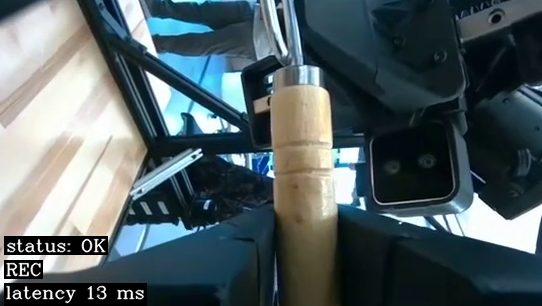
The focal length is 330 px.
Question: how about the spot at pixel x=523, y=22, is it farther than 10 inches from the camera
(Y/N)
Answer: N

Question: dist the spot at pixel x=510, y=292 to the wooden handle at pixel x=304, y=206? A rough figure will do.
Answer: Approximately 2 inches

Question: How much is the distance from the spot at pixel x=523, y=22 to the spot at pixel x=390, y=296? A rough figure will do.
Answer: Approximately 5 inches

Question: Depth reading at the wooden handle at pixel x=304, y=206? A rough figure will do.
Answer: Approximately 4 inches

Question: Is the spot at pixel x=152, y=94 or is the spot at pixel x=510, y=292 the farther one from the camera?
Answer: The spot at pixel x=152, y=94

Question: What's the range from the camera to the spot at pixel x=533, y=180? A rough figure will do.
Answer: Approximately 7 inches

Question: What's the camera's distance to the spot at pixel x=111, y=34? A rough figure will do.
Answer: Approximately 19 inches

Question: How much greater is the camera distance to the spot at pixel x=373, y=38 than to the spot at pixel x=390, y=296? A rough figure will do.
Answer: Approximately 3 inches

